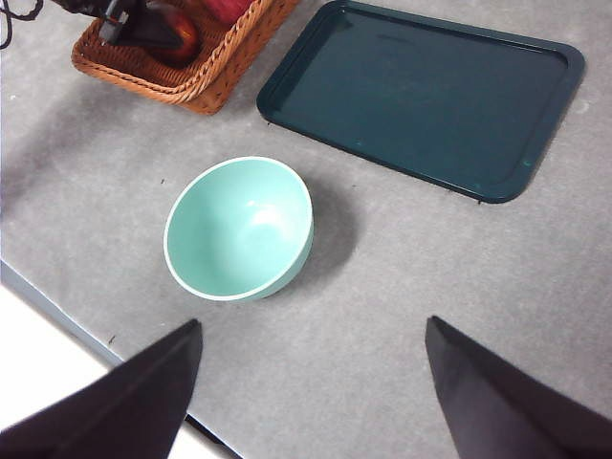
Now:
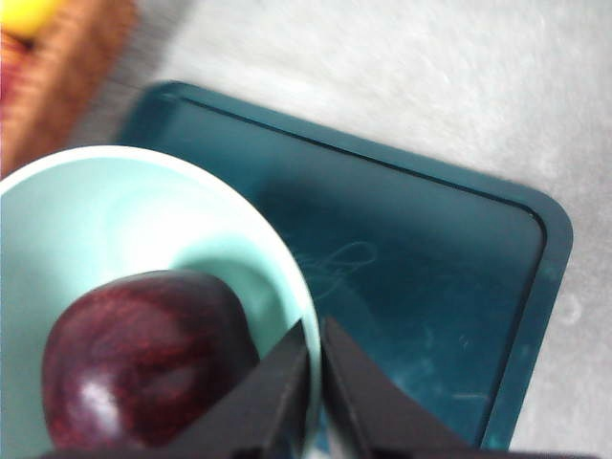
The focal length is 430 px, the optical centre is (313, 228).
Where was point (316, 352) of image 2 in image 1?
moved
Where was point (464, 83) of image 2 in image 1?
out of view
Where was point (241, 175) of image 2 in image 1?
[379, 45]
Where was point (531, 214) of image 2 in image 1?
[560, 57]
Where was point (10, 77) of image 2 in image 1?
out of view
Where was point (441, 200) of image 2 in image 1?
[504, 52]
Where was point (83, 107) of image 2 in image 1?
[286, 15]
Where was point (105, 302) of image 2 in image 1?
out of view
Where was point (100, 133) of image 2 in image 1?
[294, 29]
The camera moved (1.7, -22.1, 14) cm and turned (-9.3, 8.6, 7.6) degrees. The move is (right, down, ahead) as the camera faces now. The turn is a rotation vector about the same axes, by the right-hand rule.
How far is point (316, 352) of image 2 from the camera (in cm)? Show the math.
Match in image 1: it moved, so can't triangulate
Depth by eye: about 10.2 cm
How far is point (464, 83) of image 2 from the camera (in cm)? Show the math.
Match in image 1: out of view, so can't triangulate
Depth by eye: about 25.2 cm
